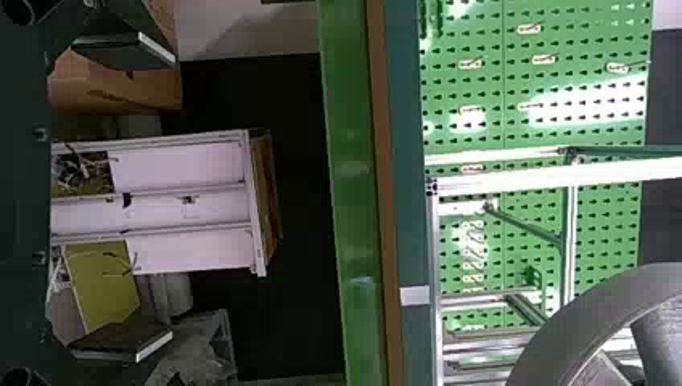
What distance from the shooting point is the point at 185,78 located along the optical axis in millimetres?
1189

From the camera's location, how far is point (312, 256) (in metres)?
1.295

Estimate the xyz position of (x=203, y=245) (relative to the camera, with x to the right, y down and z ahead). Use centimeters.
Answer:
(-33.9, 12.4, 86.1)

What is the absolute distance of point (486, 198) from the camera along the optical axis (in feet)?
3.954

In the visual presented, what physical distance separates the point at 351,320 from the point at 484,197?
898 mm

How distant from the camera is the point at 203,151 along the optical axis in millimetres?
817

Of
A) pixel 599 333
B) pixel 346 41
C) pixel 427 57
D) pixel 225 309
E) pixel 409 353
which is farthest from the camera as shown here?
pixel 225 309

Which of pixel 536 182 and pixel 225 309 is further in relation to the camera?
pixel 225 309

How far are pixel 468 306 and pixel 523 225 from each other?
1.735 ft

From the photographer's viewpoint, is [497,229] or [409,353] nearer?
[409,353]

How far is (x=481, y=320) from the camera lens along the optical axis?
4.219 feet

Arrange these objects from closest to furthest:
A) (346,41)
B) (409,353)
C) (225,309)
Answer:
(409,353), (346,41), (225,309)

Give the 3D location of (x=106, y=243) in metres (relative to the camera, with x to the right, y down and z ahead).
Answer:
(-0.618, 0.128, 0.912)

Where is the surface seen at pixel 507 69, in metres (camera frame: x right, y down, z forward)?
(0.561, -0.421, 1.155)

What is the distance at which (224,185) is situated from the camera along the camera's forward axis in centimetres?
83.1

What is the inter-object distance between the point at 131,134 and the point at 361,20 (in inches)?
39.52

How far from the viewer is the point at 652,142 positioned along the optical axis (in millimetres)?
1252

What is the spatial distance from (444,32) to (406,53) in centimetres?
96.8

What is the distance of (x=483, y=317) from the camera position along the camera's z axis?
4.215ft

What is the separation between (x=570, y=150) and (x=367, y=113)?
1.797 feet

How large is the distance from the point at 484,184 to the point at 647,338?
0.610 ft

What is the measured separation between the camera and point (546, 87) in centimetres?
116.6
